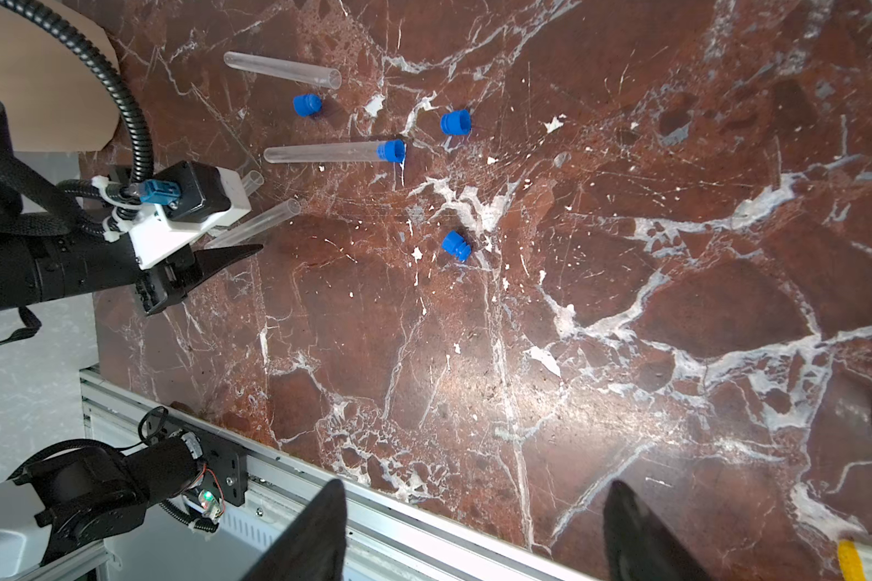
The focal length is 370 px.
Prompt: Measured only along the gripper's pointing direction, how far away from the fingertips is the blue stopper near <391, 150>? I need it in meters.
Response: Around 0.250 m.

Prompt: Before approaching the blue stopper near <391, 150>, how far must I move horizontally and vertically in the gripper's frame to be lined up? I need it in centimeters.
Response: Left by 6.8 cm, then up by 4.3 cm.

